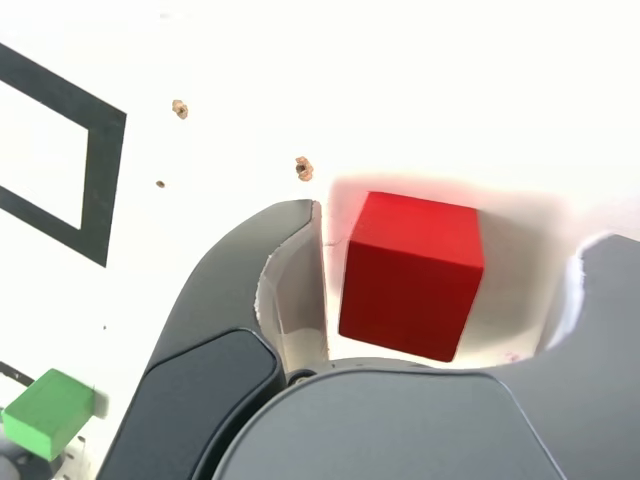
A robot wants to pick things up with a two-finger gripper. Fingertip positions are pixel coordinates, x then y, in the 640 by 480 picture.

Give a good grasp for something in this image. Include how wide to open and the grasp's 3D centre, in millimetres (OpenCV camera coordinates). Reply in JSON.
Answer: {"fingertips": [[331, 237], [498, 272]], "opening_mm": 63, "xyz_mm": [36, 5, 148]}

